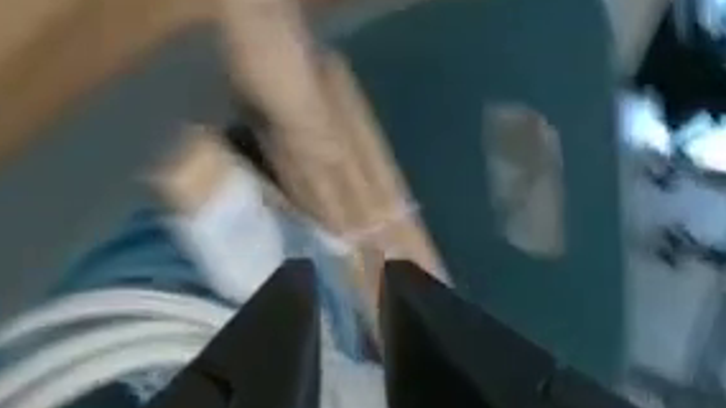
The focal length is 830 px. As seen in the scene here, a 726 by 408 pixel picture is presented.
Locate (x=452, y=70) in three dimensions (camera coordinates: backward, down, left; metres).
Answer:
(-0.248, -0.040, -0.026)

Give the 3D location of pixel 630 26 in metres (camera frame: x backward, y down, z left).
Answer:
(-0.394, -0.083, -0.123)

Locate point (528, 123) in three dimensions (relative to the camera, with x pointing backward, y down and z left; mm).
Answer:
(-259, -25, -50)

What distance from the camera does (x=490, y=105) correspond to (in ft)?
0.842

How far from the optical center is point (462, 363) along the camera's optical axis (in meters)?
0.078

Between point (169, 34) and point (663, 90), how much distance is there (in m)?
0.598

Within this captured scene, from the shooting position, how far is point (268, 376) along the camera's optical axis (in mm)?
73

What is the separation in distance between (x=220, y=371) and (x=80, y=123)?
154 mm

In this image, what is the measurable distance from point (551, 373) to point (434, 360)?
0.46 inches

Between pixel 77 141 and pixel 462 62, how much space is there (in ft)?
0.370

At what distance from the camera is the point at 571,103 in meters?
0.248

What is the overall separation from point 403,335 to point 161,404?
0.033m

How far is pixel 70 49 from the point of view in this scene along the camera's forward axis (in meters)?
0.219

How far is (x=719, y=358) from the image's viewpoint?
3.782 m

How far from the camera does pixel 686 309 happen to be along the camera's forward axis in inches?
153.59

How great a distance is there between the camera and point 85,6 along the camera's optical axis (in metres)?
0.220

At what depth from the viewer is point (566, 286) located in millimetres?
287
